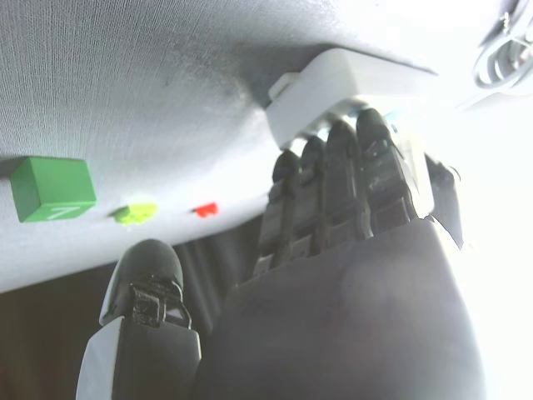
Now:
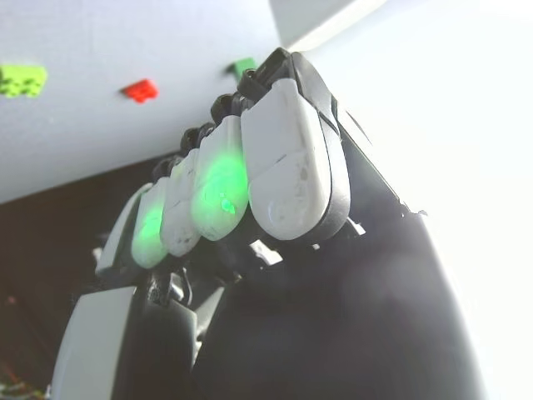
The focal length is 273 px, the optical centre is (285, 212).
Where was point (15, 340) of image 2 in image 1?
out of view
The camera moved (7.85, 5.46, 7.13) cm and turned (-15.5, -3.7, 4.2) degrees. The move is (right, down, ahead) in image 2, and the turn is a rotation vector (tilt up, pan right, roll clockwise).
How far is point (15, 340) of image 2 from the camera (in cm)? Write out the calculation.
Same point in image 1: out of view, so can't triangulate
Depth ≈ 60.9 cm
